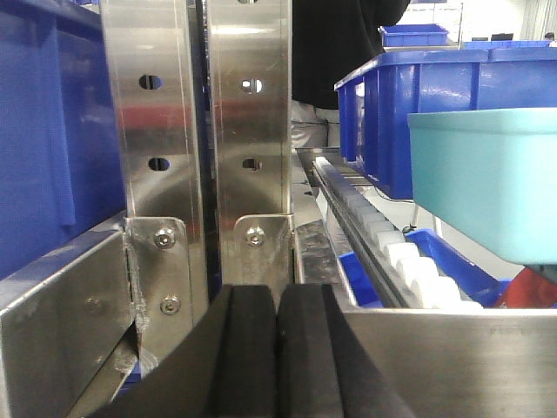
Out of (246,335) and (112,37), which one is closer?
(246,335)

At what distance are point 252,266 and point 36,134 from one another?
0.164 metres

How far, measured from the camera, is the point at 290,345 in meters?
0.085

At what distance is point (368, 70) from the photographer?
0.577 meters

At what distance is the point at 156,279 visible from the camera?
0.288 meters

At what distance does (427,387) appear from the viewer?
179 millimetres

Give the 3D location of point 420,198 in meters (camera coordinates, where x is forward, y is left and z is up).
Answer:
(0.488, -0.172, -0.011)

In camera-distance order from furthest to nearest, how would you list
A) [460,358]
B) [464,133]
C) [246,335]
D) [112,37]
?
1. [464,133]
2. [112,37]
3. [460,358]
4. [246,335]

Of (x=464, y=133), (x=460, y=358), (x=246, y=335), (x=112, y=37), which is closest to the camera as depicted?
(x=246, y=335)

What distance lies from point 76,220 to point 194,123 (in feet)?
0.396

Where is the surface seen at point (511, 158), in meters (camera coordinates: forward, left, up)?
(0.283, -0.158, 0.020)

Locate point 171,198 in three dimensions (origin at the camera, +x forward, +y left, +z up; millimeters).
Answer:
(274, 62, -6)

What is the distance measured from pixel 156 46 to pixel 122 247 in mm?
130

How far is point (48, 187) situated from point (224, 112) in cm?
13.1

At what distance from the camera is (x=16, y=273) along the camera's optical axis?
224 millimetres

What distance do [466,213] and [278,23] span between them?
22.4cm

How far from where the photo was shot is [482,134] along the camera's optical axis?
313mm

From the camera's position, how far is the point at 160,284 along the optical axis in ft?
0.950

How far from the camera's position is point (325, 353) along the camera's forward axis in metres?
0.082

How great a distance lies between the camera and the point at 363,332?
0.172m

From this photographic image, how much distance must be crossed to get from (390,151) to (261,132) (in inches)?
12.15

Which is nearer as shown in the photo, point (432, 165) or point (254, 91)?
point (254, 91)

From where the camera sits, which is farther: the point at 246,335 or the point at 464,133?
the point at 464,133
